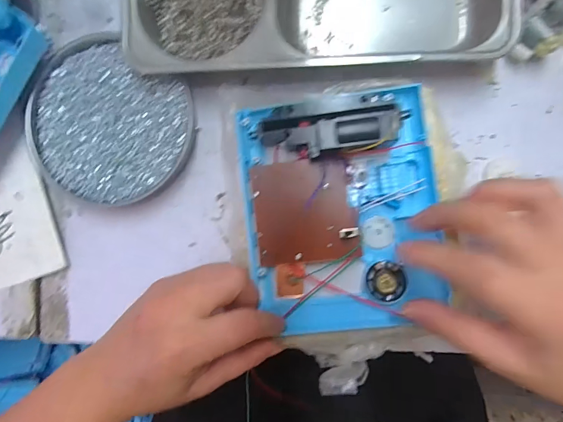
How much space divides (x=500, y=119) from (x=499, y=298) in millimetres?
169

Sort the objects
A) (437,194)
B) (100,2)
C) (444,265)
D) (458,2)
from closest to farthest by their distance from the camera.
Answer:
(444,265) < (437,194) < (458,2) < (100,2)

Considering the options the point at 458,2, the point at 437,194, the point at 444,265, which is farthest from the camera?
the point at 458,2

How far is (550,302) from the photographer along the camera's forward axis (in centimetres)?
16.8

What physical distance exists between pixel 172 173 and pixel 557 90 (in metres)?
0.310

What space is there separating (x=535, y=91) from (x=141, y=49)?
0.996 feet

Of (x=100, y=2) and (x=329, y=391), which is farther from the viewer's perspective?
(x=100, y=2)

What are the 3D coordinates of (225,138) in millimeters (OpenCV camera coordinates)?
(-42, -54, 271)

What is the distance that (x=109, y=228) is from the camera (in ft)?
1.060

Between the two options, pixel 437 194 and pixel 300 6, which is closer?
pixel 437 194

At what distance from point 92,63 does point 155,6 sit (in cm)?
7.0

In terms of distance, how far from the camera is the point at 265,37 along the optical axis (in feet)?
0.893

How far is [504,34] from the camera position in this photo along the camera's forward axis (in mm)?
249

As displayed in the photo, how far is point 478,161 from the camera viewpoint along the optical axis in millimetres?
285

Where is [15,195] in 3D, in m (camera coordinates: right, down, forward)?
(-0.231, -0.014, 0.317)

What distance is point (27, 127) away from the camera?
30.1 centimetres

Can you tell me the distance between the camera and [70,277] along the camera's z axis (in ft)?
1.053

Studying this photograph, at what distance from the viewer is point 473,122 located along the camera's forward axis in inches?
11.35

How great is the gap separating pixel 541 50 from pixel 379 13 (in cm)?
12.1

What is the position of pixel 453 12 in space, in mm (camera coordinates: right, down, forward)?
(133, -154, 282)

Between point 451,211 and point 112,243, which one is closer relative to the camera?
point 451,211

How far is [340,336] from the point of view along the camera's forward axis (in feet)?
0.868

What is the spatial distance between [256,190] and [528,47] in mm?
224
